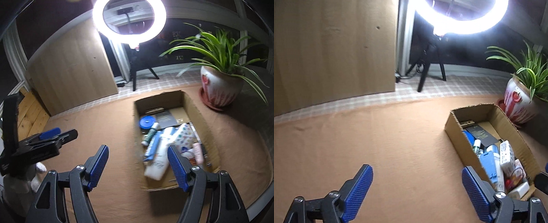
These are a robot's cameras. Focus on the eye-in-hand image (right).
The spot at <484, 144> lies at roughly 0.29 m from the camera.
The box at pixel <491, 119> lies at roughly 0.36 m from the camera.
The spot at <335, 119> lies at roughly 0.34 m from the camera.
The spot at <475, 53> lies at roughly 0.58 m from the camera.
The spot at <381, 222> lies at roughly 0.18 m from the camera.
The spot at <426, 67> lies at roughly 0.43 m from the camera.
